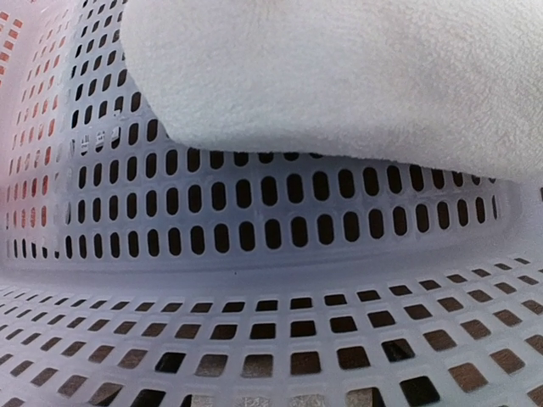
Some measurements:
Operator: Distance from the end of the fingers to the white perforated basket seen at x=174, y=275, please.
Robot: Roughly 5.9 cm.
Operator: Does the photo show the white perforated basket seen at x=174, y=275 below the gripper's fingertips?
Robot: No.
